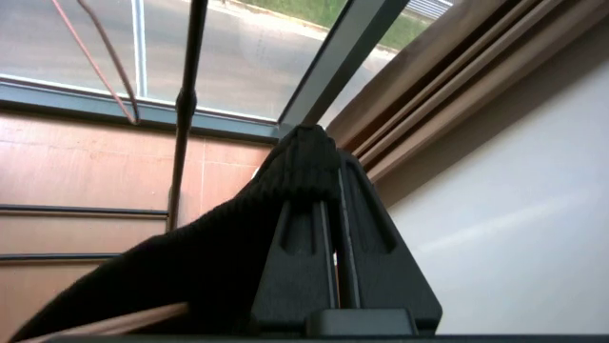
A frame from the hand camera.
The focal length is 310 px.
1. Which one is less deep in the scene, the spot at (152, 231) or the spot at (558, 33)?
The spot at (558, 33)
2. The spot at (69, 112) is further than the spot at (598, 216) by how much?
408 mm
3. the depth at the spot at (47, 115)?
1109 mm
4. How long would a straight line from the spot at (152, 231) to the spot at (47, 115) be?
575 mm
